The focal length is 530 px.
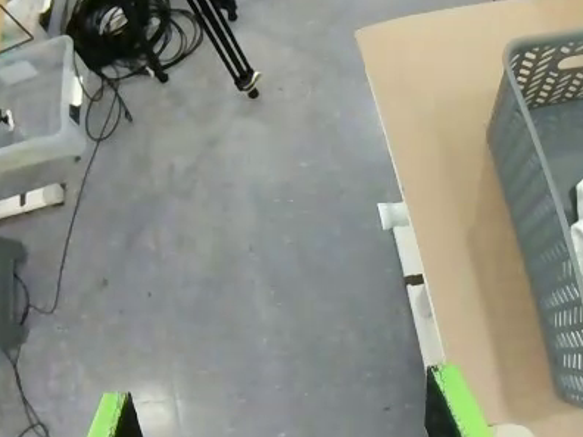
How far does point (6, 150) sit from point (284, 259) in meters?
0.914

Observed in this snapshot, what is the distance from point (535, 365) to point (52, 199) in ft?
4.800

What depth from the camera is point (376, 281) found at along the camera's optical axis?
133.5 cm

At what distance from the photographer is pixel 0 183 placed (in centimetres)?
161.3

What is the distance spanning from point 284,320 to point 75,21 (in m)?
1.261

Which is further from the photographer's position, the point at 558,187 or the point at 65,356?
the point at 65,356

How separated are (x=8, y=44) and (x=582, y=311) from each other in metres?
1.847

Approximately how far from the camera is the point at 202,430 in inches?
51.44

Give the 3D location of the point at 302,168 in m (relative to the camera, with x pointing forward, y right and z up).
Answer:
(1.441, 0.030, 0.136)

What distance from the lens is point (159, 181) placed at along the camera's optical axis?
4.932 feet

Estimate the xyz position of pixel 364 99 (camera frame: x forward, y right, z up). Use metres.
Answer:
(1.468, 0.204, 0.336)

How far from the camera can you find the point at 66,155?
5.183 ft

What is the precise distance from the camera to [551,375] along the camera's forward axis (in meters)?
0.423

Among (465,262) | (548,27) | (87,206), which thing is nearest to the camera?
(465,262)

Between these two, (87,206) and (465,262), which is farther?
(87,206)

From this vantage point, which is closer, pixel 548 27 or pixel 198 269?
pixel 548 27

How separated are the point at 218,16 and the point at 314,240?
2.019 feet

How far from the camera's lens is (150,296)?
55.90 inches

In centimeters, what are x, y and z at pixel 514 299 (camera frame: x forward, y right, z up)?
(44.7, 20.0, -7.2)

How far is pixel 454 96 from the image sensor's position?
0.506 metres

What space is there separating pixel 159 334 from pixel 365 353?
55.0 cm

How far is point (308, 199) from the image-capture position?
1416mm

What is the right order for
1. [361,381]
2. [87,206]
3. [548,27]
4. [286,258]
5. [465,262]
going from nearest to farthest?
[465,262] < [548,27] < [361,381] < [286,258] < [87,206]
